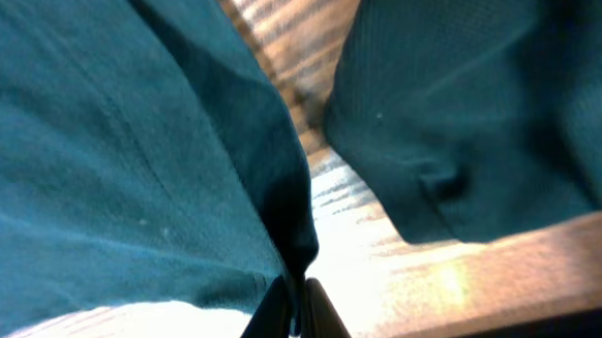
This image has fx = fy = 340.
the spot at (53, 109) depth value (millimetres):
92
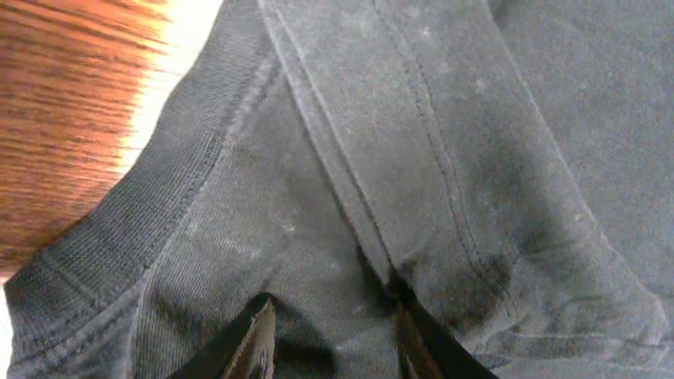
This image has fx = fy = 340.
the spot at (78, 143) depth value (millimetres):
86
